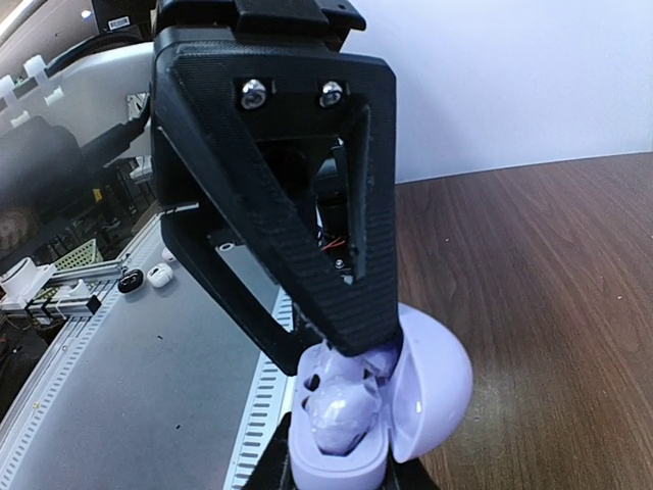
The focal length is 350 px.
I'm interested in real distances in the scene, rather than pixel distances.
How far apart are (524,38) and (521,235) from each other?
1.282ft

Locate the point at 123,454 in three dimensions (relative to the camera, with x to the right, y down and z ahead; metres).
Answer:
(-0.226, 0.231, 0.281)

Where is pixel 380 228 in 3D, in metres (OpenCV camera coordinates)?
(0.011, -0.003, 0.081)

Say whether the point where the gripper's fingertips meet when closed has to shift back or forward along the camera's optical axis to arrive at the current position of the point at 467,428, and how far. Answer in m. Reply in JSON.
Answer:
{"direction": "forward", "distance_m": 0.154}

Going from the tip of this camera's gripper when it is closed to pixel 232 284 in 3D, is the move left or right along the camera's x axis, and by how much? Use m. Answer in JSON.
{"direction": "left", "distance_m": 0.036}

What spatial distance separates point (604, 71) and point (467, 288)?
58.6cm

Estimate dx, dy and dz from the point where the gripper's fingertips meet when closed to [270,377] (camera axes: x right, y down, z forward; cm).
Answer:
(-6.6, 8.7, 25.2)

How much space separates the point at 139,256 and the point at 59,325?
0.791ft

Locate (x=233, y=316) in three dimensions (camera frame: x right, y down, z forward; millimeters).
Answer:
(-34, 25, 113)

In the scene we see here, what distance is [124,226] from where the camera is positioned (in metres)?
2.92

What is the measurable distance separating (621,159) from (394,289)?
752 mm

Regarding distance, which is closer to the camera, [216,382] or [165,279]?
[216,382]

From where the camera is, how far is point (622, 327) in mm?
264

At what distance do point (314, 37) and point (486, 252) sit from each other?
1.307 ft

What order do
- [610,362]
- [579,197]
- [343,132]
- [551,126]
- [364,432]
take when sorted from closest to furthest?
[364,432] < [343,132] < [610,362] < [579,197] < [551,126]

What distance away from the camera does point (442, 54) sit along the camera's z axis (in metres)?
0.54

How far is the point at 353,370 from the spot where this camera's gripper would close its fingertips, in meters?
0.03

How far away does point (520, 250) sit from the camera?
16.02 inches

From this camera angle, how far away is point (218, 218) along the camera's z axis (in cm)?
12.7

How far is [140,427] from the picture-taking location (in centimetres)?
31.2

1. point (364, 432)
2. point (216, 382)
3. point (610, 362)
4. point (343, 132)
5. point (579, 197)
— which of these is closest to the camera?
point (364, 432)

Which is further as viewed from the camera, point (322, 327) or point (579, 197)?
point (579, 197)

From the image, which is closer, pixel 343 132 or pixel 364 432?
pixel 364 432

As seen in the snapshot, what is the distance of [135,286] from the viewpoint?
0.55 meters

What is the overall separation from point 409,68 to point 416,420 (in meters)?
0.62

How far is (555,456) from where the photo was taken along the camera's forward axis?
198 millimetres

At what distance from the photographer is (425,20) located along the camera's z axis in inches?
20.10
